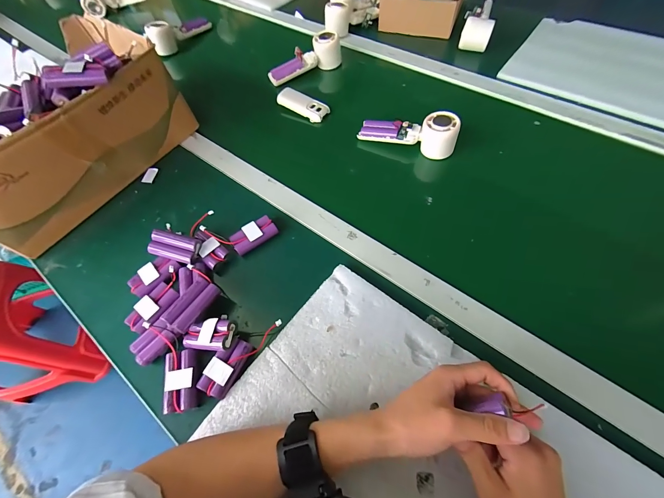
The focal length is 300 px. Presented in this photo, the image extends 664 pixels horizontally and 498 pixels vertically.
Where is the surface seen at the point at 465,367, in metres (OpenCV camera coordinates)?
(0.121, 0.108, 0.268)

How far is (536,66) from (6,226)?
107.6 cm

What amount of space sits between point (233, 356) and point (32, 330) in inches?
53.01

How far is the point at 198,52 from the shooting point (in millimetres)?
745

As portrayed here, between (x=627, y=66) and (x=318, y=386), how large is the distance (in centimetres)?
83.3

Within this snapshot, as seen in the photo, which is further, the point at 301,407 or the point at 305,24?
the point at 305,24

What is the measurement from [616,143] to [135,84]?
0.729m

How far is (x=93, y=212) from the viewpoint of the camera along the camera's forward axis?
1.607ft

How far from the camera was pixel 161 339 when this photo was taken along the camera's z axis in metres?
0.364

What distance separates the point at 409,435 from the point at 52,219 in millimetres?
560

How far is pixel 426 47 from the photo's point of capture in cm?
70.0

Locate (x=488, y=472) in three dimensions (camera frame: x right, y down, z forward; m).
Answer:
(0.129, 0.184, 0.243)

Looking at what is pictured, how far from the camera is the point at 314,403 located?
0.322 meters

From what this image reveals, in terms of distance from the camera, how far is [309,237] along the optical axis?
0.441m

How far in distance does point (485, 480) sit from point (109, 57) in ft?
2.117

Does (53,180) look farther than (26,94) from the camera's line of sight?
Yes

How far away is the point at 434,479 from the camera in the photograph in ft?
0.949

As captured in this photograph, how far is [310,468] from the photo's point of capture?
24.7 cm

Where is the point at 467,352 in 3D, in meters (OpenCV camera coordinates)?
(0.154, 0.118, 0.337)

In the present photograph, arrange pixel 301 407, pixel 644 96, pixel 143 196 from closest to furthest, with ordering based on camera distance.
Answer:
pixel 301 407
pixel 143 196
pixel 644 96

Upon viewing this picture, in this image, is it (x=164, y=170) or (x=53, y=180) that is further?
(x=164, y=170)

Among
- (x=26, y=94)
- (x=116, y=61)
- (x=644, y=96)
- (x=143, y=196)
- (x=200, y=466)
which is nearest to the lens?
(x=200, y=466)

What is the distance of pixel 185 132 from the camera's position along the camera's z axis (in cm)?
55.8
